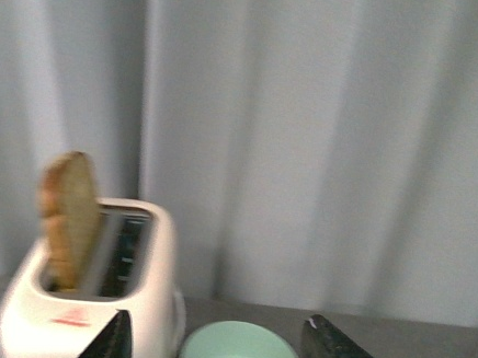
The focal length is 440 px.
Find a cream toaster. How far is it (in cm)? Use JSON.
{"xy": [45, 325], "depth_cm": 31.4}
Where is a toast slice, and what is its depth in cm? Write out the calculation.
Pixel: (69, 208)
Opposite edges: (60, 157), (81, 275)
Apparent size = √((81 − 60)² + (275 − 157)²) = 120 px
True size ≈ 10.4 cm
Distance = focal length × true size / apparent size = 440 × 10.4 / 120 = 38.1 cm
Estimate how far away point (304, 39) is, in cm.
41.6
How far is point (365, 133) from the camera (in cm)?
46.8
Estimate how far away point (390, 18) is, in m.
0.401
